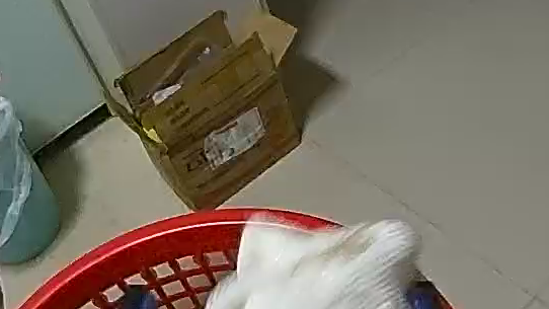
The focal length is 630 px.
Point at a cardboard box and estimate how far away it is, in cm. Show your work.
Pixel: (210, 111)
Edge pixels: (149, 155), (282, 59)
Apparent size = sqrt((282 - 149)^2 + (155 - 59)^2) = 164 px
Real size: about 29.1 cm
Distance = focal length * real size / apparent size = 630 * 29.1 / 164 = 111.8 cm
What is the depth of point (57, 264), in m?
1.177
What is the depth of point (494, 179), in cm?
105.9
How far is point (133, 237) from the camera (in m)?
0.258
